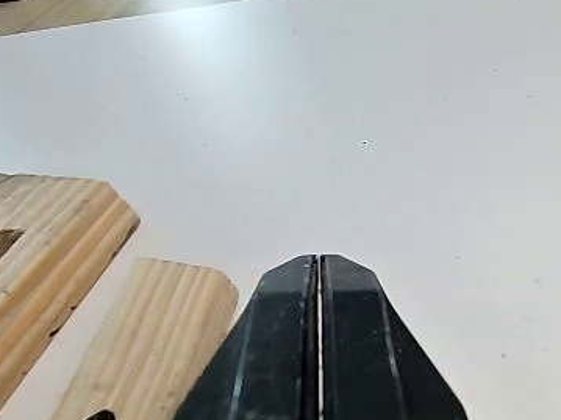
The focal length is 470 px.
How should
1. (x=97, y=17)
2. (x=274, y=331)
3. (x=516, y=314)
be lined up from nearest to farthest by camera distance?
1. (x=274, y=331)
2. (x=516, y=314)
3. (x=97, y=17)

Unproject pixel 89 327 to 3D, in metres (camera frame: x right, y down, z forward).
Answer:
(-0.075, 0.047, 0.189)

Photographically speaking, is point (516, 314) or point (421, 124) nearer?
point (516, 314)

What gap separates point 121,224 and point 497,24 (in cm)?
22.4

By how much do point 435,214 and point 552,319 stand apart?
0.058 meters

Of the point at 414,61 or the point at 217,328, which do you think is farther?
the point at 414,61

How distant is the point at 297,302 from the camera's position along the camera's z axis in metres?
0.080

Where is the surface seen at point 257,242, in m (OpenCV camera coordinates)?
(-0.009, 0.014, 0.196)

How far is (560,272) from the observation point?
146 mm

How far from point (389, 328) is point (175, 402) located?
8.3cm

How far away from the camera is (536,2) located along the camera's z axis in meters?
0.269

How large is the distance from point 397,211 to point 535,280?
2.25 inches

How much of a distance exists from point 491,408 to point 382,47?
0.216m

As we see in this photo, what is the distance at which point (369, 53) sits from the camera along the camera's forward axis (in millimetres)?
280

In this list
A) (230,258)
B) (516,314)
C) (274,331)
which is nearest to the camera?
(274,331)

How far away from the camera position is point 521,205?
170 mm

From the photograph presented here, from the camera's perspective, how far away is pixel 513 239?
6.31 inches

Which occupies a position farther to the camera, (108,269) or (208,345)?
(108,269)

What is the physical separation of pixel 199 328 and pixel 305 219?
2.72 inches

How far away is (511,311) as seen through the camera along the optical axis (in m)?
0.141

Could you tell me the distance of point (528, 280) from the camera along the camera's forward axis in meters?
0.147

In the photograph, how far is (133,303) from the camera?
6.39 inches

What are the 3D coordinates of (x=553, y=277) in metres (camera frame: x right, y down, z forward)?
(0.087, 0.021, 0.145)
